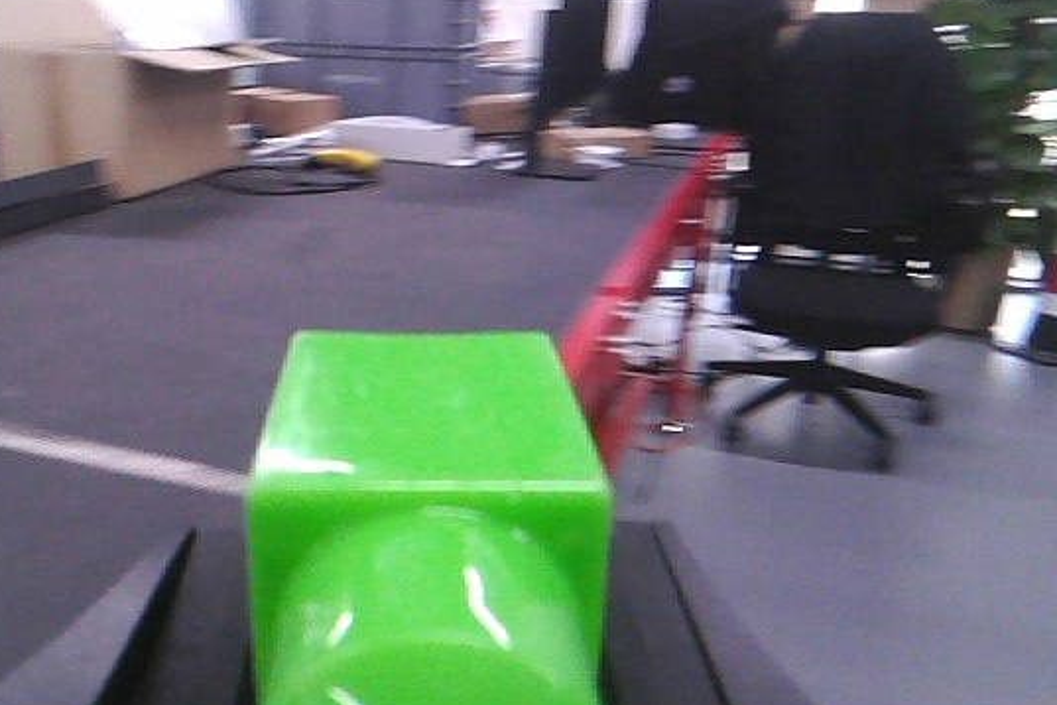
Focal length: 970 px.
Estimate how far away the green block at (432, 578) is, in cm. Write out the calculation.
Physical span ≈ 3.3 cm
Opposite edges: (248, 578), (607, 578)
Span in the image = 607 − 248 = 359 px
Depth = focal length × physical span ÷ span in the image = 970 × 3.3 ÷ 359 = 8.9 cm
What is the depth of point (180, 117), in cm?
169.1
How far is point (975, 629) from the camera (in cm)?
199.1
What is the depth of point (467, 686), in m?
0.079
